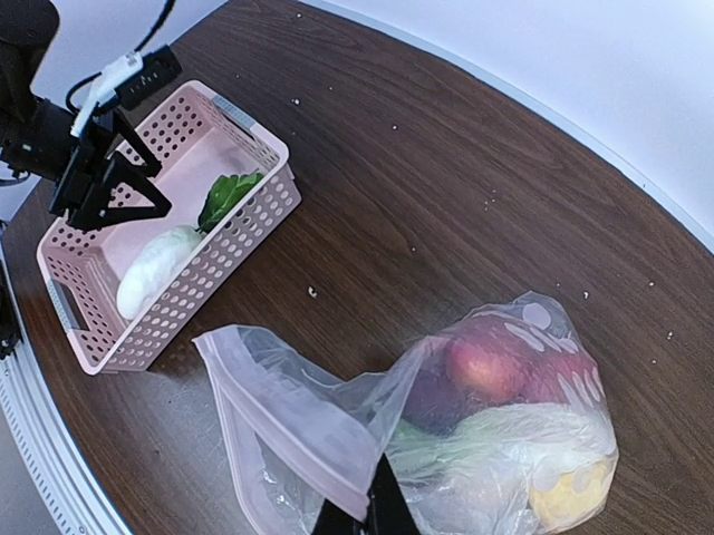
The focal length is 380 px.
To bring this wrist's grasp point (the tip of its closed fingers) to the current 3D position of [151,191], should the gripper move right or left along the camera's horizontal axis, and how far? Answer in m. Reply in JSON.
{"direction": "left", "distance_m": 0.169}

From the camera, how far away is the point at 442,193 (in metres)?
0.39

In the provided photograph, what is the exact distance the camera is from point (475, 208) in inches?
14.79

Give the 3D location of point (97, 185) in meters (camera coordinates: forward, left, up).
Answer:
(0.223, 0.191, 0.057)

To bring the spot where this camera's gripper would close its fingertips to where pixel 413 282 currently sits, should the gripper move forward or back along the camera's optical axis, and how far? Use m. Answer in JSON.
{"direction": "forward", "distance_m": 0.268}

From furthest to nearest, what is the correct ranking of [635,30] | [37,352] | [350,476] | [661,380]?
[37,352]
[661,380]
[635,30]
[350,476]

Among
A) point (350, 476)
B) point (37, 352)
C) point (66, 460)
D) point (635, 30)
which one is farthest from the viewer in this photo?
point (37, 352)

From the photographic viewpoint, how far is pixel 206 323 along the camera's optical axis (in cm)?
37.4

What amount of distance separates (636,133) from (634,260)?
0.486 ft

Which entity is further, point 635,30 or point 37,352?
point 37,352

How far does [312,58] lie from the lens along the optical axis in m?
0.48

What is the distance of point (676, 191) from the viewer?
0.34 m

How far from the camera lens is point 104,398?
0.36m

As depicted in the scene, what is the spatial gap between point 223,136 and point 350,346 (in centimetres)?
31.5

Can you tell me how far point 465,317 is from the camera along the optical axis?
13.40 inches

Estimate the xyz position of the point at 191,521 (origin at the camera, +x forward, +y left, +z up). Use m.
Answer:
(0.306, 0.179, -0.268)

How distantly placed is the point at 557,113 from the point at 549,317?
0.860 feet

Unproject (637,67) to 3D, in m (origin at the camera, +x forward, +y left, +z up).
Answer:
(0.276, -0.279, 0.201)

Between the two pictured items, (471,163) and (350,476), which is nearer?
(350,476)

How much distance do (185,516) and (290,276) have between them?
0.29 metres

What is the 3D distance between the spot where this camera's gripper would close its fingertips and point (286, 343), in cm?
26.7

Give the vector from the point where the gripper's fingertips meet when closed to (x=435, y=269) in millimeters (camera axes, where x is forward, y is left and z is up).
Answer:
(269, -69, 51)

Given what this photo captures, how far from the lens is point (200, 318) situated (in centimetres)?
37.7

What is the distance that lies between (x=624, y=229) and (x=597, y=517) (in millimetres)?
301

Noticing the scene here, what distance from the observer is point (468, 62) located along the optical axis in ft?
1.47

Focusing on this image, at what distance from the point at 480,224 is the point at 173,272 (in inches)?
12.32

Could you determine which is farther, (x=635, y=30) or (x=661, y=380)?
(x=661, y=380)
